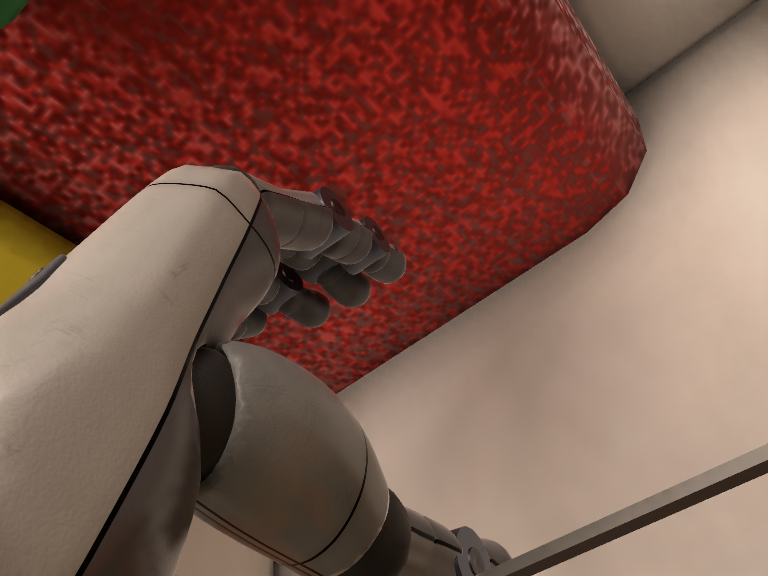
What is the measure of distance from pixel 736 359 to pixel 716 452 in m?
0.035

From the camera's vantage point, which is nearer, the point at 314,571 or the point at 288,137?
the point at 314,571

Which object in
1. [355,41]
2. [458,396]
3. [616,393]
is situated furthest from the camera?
[458,396]

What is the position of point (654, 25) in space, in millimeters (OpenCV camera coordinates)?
(131, -127, 304)

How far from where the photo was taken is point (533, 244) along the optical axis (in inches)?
11.75

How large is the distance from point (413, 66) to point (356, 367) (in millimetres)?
169

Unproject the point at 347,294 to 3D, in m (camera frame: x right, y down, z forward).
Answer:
(-0.013, 0.002, 0.220)

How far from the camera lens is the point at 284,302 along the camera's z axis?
21.9cm

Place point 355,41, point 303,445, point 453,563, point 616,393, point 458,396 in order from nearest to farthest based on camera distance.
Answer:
point 303,445
point 453,563
point 355,41
point 616,393
point 458,396

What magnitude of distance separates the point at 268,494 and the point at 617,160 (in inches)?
9.50

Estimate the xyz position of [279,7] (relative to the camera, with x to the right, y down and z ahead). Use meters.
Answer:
(-0.035, -0.094, 0.212)

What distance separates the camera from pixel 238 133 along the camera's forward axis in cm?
24.1

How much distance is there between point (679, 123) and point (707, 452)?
16.0 centimetres

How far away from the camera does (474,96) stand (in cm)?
24.3

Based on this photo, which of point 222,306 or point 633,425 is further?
point 633,425

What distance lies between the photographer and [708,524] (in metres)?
0.200

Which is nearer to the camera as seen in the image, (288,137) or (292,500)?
(292,500)

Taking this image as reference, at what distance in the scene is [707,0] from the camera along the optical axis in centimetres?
29.9

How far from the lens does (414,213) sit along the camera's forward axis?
0.910ft

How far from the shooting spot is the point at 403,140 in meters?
0.252

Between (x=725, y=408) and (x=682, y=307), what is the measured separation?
0.148 ft

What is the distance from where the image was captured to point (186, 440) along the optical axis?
8.5 centimetres

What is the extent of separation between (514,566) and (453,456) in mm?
178
